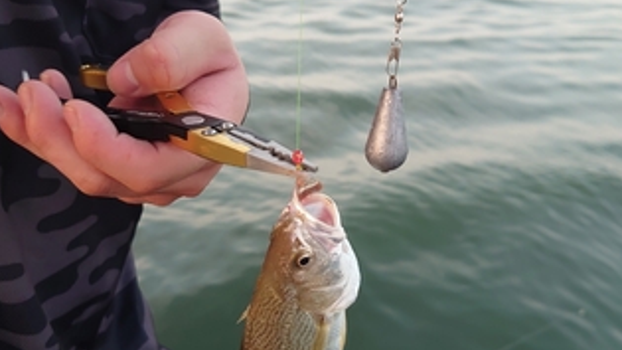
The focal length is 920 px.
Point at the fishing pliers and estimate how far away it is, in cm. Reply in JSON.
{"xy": [198, 131], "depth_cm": 46.0}
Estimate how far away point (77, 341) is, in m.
0.559
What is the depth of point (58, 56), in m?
0.525
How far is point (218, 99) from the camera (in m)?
0.523
